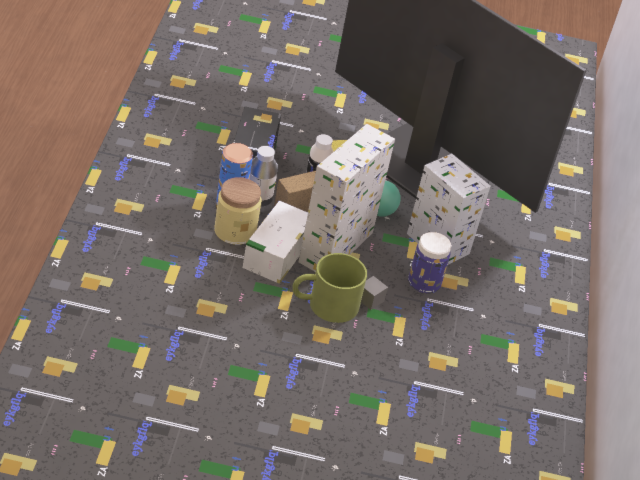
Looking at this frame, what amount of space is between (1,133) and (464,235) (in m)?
1.926

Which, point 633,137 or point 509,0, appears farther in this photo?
point 509,0

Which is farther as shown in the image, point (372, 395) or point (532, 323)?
point (532, 323)

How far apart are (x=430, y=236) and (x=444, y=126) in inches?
11.23

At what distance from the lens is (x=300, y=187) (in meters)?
2.415

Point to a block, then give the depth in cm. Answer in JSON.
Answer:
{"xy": [373, 293], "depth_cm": 230.5}

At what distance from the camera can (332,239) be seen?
230.5 centimetres

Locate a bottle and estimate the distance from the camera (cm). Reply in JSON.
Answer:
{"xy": [264, 173], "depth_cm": 242.6}

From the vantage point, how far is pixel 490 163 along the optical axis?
2495 mm

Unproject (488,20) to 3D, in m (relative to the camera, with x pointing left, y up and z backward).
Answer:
(-0.293, 0.382, -2.355)

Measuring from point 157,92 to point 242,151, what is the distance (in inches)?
15.12

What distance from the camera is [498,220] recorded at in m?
2.550

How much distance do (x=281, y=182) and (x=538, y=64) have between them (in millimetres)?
495

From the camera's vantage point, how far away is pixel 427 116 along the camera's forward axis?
2522 mm

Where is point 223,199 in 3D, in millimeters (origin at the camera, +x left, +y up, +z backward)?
(167, 70, -2339)

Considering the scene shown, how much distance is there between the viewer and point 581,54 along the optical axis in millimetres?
3011

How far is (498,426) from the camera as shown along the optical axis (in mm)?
2175

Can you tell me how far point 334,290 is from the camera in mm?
2240

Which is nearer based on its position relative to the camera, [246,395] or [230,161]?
[246,395]
